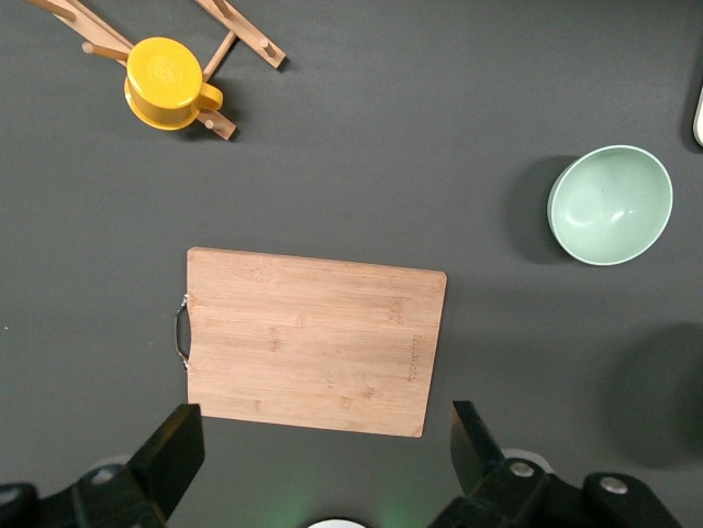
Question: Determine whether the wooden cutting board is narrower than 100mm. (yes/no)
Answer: No

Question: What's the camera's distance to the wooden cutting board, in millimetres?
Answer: Approx. 570mm

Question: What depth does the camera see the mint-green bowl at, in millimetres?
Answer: Approx. 516mm

